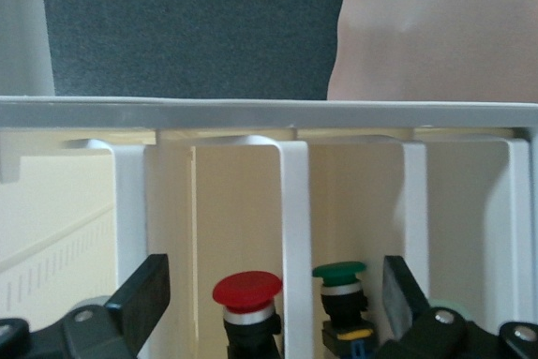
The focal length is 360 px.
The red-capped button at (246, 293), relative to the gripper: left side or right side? left
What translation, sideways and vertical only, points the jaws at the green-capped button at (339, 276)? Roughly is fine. 4 centimetres right / 4 centimetres down
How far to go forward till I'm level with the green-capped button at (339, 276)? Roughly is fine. 7 centimetres
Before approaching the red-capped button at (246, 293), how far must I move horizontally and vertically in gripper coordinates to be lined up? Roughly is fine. 2 centimetres left / 3 centimetres down
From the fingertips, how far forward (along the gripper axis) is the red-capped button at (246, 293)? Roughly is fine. 4 centimetres
